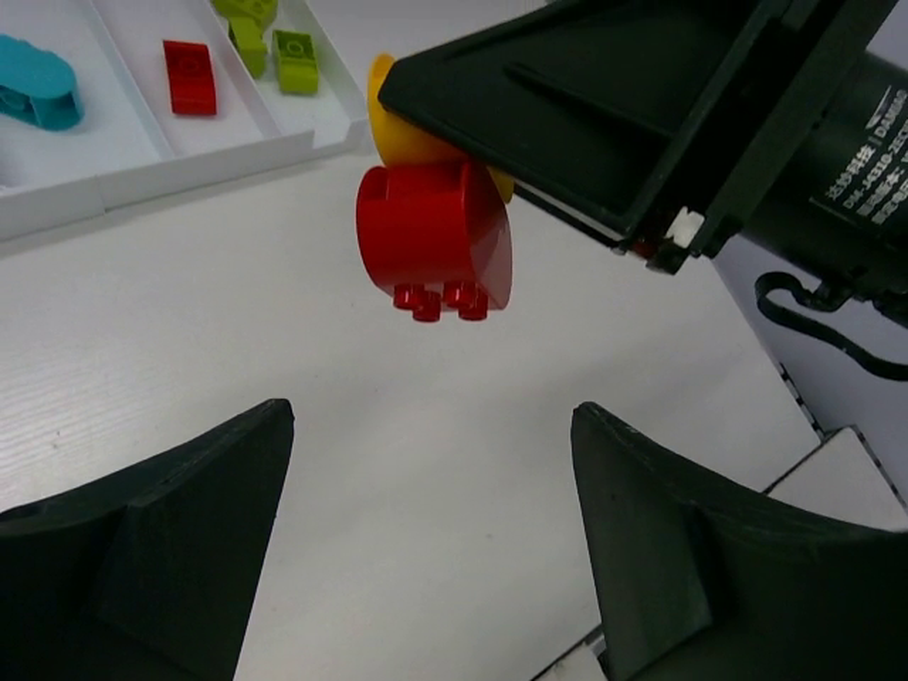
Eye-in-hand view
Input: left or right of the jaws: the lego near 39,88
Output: left
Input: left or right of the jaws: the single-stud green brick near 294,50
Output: left
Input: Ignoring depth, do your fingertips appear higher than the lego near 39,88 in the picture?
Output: no
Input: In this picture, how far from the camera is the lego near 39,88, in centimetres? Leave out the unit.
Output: 34.9
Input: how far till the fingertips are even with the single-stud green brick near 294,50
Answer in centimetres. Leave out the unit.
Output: 39.9
